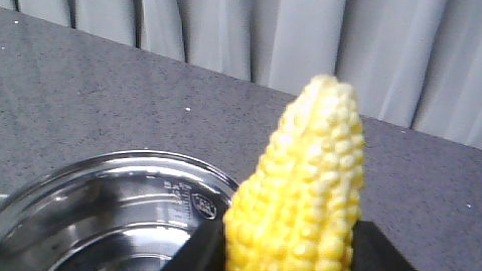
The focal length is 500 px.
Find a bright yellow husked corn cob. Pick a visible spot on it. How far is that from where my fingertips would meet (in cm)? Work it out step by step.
Where the fingertips would meet: at (289, 256), depth ~ 12.0 cm
Bright yellow husked corn cob: at (290, 220), depth ~ 10.1 cm
Ahead = object depth - fingertip depth = 10.1 - 12.0 = -1.9 cm
Right of the fingertips ~ 0.0 cm
Down from the fingertips ~ -1.2 cm
Total distance = sqrt(ahead**2 + right**2 + down**2) = sqrt((-1.9)**2 + 0.0**2 + (-1.2)**2) = 2.2 cm
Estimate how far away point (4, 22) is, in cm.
82.3
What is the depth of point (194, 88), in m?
0.732
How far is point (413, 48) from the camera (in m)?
0.637
